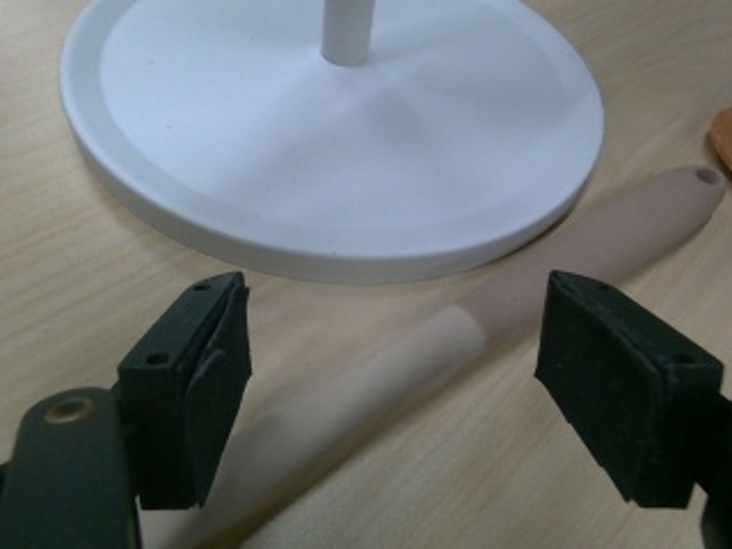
<question>What's the depth of the surface at <669, 72> in this frame? In millimeters, please.</question>
<answer>248</answer>
<question>Distance of the surface at <696, 300> from the lens? In millimeters, please.</question>
<answer>162</answer>
<question>Please report the distance between the lens and the surface at <8, 309>. In millimeters, please.</question>
<answer>128</answer>
<question>300mm — is the surface at <328, 380> closer than that to the camera? (Y/N)</question>
<answer>Y</answer>
<question>Which one is more in the foreground, the surface at <451, 399> or the surface at <723, 92>?</question>
<answer>surface at <451, 399></answer>
<question>Camera distance of the surface at <90, 35>? In millimeters, please.</question>
<answer>181</answer>
